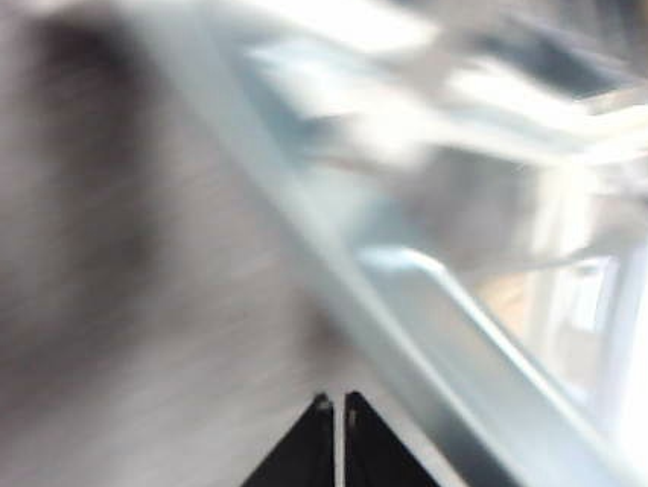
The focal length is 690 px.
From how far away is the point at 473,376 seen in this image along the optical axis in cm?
18.1

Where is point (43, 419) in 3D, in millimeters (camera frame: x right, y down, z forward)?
(-58, 36, 145)

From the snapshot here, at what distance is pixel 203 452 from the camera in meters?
0.17

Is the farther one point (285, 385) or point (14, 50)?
point (285, 385)

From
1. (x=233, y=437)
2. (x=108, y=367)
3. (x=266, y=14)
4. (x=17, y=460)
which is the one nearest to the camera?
(x=17, y=460)

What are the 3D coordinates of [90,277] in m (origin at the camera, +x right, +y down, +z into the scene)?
(-0.053, 0.008, 0.160)

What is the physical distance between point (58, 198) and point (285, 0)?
95 millimetres

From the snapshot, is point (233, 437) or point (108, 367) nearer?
point (108, 367)

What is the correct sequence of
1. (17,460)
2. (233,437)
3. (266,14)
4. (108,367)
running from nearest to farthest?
1. (17,460)
2. (108,367)
3. (233,437)
4. (266,14)

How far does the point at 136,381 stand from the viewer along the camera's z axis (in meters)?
0.16

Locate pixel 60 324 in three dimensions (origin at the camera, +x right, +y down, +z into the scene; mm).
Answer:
(-57, 18, 152)

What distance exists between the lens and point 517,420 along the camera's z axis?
0.16m

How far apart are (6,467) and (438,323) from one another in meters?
0.12

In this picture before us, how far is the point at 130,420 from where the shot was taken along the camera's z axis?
6.31 inches

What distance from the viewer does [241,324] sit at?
19.4 cm

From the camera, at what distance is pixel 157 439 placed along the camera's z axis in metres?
0.17

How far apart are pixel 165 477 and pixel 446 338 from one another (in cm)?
8.7

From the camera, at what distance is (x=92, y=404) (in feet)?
0.51

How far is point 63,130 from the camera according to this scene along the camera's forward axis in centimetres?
16.2

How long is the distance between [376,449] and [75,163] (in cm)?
10.5

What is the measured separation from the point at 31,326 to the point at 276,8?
0.12 metres

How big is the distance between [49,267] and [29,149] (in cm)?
2.6

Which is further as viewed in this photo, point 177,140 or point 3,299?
point 177,140
